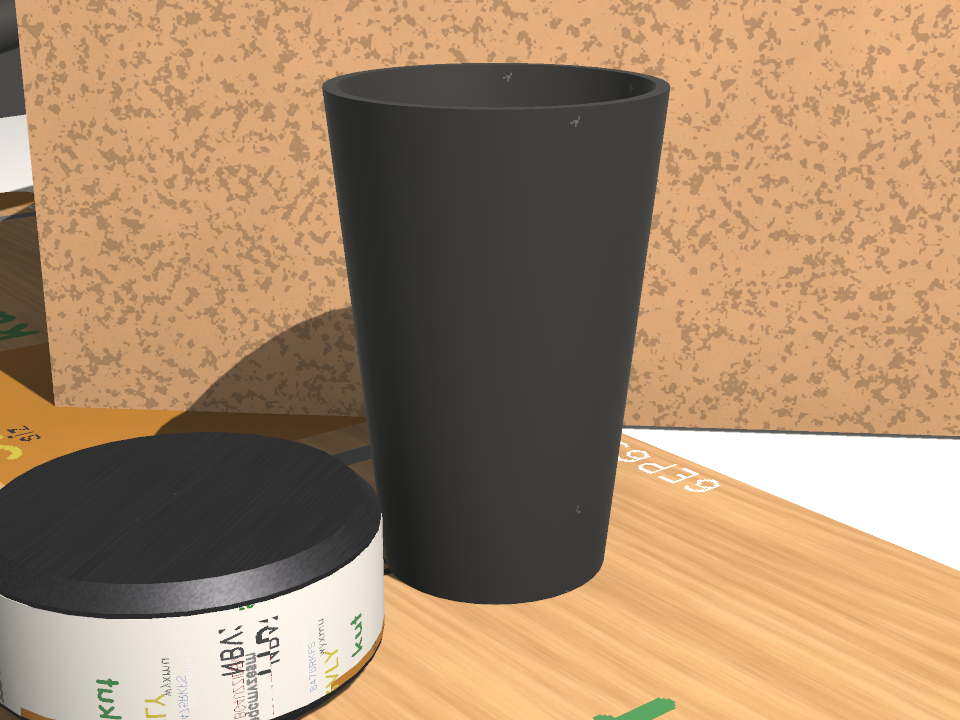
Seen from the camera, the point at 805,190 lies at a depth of 0.41 m.
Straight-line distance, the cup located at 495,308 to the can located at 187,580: 0.08 m.
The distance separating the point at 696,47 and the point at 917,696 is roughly 0.19 m.
